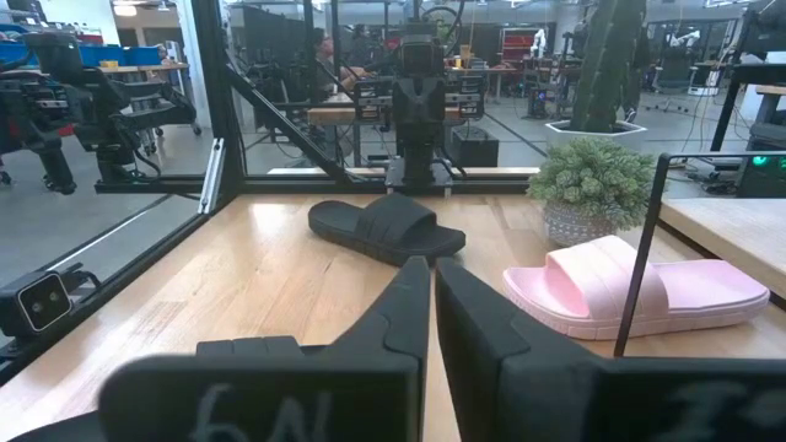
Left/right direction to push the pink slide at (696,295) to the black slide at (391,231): left.
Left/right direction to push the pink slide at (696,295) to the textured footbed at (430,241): left.
